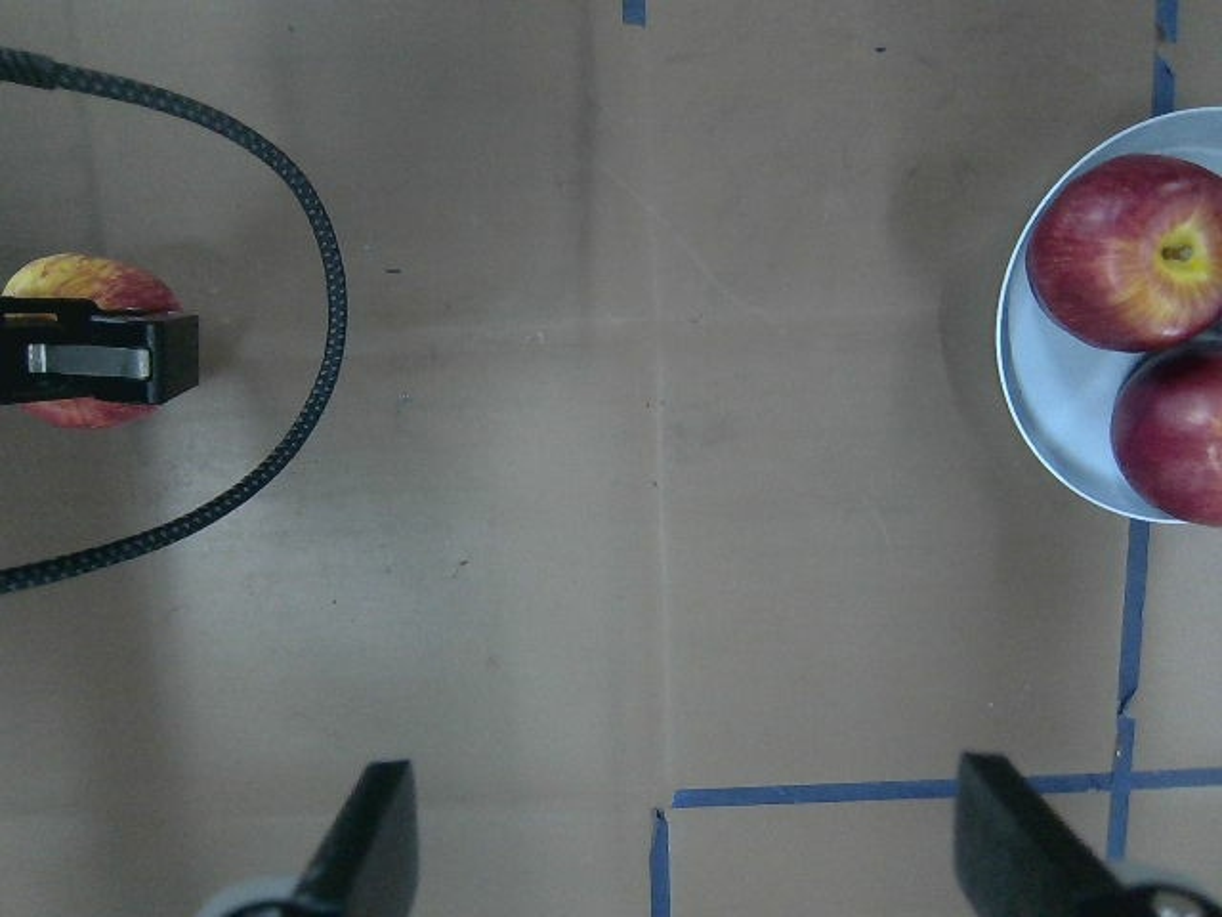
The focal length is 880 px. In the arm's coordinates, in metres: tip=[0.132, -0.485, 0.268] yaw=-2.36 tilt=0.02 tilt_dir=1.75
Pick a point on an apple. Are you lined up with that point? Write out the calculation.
Apple: at (1127, 247)
Spot straight below the gripper: (648, 519)
Gap right in the image ≈ 0.184 m
Gap up in the image ≈ 0.117 m
Image right, in the arm's axes = (cos(yaw), sin(yaw)) = (cos(-2.36), sin(-2.36)) = (-0.710, -0.704)
Image up, in the arm's axes = (-sin(yaw), cos(yaw)) = (0.704, -0.710)
Move = gap right × image right + gap up × image up = 0.184 × (-0.710, -0.704) + 0.117 × (0.704, -0.710) = (-0.048, -0.213) m
Target = tip + move = (0.132, -0.485) + (-0.048, -0.213) = (0.084, -0.698) m
Length of the move = √((-0.048)² + (-0.213)²) = 0.218 m
Lined up (within 0.02 m)? 0.218 ≥ 0.02, so no
